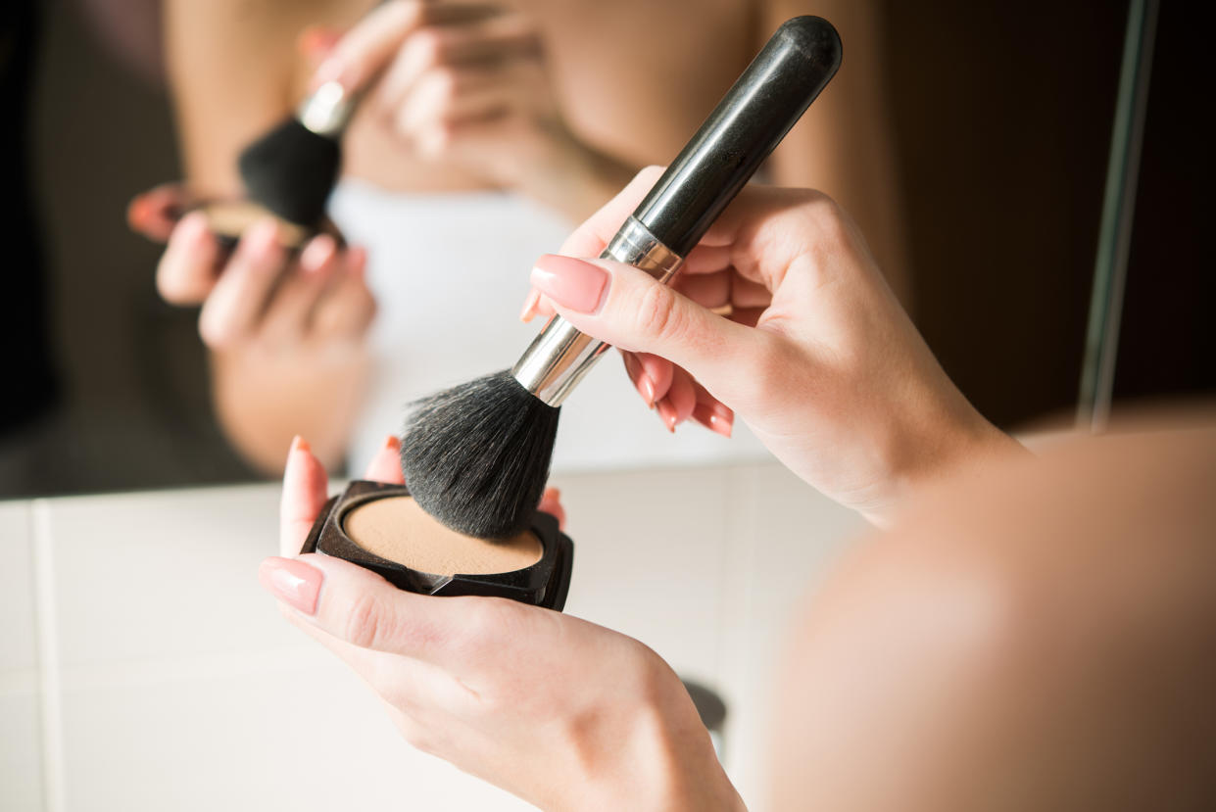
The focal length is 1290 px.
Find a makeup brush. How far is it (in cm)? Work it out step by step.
Position in the image: (522, 404)
Opposite edges: (430, 513), (828, 24)
Size in pixels = √((828 − 430)² + (513 − 24)²) = 630 px
Real size ≈ 17.0 cm
Distance from the camera = focal length × real size / size in pixels = 1290 × 17.0 / 630 = 34.8 cm
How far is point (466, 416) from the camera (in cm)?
35.1
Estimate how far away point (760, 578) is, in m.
0.51
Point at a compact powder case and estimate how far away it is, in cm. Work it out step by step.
Position in the image: (442, 549)
Opposite edges: (316, 522), (568, 578)
Size in pixels = √((568 − 316)² + (578 − 522)²) = 258 px
Real size ≈ 7.1 cm
Distance from the camera = focal length × real size / size in pixels = 1290 × 7.1 / 258 = 35.5 cm
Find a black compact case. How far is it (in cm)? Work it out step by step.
Position in the image: (498, 584)
Opposite edges: (313, 528), (568, 581)
Size in pixels = √((568 − 313)² + (581 − 528)²) = 260 px
Real size ≈ 6.9 cm
Distance from the camera = focal length × real size / size in pixels = 1290 × 6.9 / 260 = 34.2 cm
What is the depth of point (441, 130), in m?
0.42
